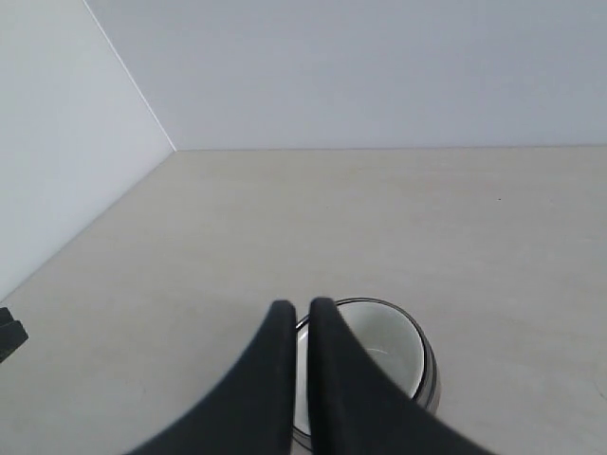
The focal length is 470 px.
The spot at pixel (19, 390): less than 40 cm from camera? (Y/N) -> N.
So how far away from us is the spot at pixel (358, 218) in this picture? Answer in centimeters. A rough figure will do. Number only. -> 69
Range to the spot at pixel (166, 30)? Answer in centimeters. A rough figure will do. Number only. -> 87
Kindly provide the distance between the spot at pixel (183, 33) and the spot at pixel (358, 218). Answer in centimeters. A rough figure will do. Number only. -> 47
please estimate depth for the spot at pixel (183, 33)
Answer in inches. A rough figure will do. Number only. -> 34
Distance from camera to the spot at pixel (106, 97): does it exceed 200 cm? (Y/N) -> N.
